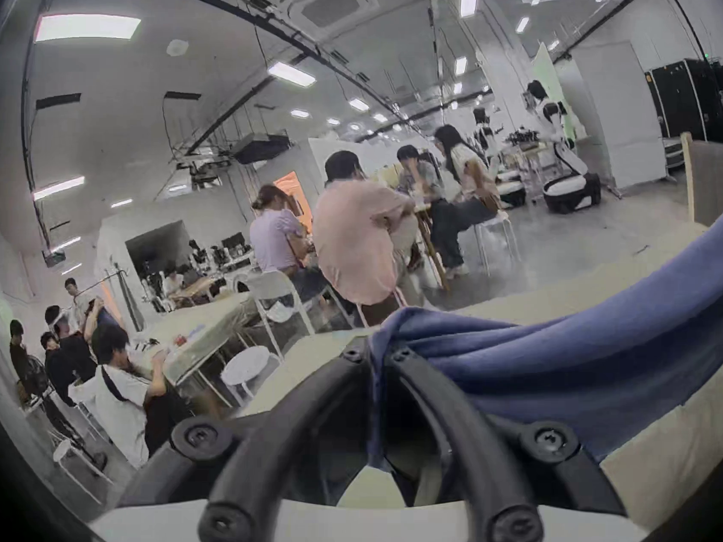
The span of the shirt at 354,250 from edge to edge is 1.4 ft.
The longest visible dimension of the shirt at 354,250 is 2.1 ft.
